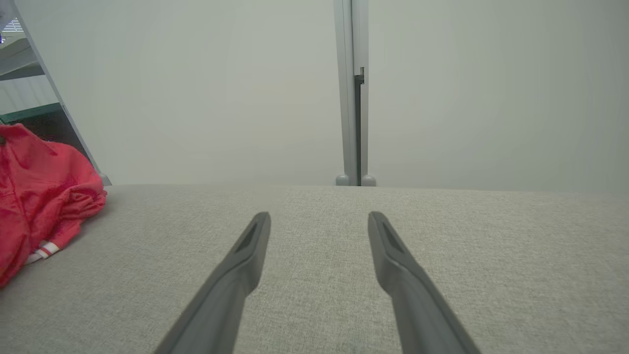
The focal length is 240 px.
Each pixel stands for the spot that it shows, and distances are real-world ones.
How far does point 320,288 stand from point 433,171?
539mm

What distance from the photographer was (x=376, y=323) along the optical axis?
0.153 meters

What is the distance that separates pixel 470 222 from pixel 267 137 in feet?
1.859

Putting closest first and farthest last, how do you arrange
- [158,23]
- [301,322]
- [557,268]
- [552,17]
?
1. [301,322]
2. [557,268]
3. [552,17]
4. [158,23]

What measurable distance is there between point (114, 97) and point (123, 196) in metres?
0.571

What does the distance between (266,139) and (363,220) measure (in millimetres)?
505

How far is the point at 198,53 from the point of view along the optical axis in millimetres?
620

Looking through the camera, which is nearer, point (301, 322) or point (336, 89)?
point (301, 322)

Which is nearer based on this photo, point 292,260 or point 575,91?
point 292,260

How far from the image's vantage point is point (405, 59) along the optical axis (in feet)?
1.690

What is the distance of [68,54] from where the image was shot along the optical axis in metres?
0.726

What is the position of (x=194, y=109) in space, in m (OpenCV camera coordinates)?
(-0.350, -0.253, 0.705)

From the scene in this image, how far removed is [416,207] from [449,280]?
4.56 inches

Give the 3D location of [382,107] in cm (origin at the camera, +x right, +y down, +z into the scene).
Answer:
(16.2, -21.0, 57.5)

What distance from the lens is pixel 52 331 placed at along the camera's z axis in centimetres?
17.1

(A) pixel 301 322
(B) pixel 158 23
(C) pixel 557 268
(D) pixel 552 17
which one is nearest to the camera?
(A) pixel 301 322

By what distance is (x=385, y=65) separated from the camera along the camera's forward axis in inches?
20.89

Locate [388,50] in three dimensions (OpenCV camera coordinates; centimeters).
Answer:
(15.9, -31.3, 51.6)

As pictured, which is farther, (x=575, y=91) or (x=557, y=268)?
(x=575, y=91)

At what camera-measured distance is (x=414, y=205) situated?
11.32 inches

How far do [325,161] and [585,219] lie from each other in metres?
0.521

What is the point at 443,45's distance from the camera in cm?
48.4

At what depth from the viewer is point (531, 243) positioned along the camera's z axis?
209mm
